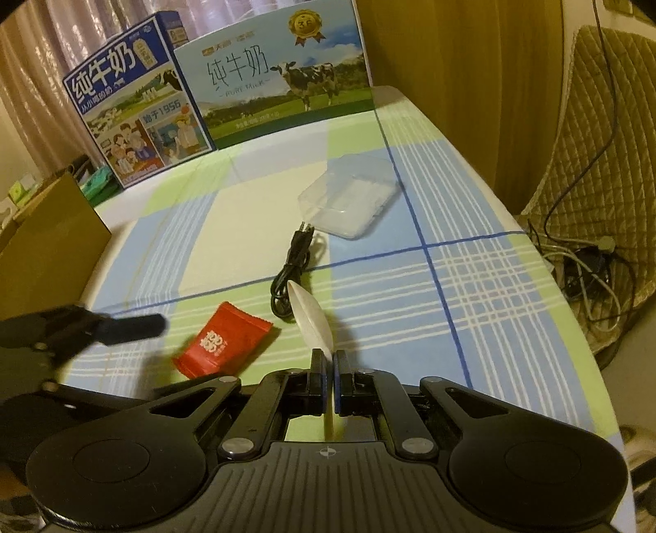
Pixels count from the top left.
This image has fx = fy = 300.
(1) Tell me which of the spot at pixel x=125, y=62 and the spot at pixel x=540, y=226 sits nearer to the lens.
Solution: spot at pixel x=125, y=62
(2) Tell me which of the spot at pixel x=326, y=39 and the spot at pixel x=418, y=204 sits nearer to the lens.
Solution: spot at pixel x=418, y=204
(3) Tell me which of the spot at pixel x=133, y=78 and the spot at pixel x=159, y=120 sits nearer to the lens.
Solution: spot at pixel x=133, y=78
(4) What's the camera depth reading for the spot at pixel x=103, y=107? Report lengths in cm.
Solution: 36.0
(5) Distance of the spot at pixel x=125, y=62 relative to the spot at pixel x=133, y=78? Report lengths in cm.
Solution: 3.5
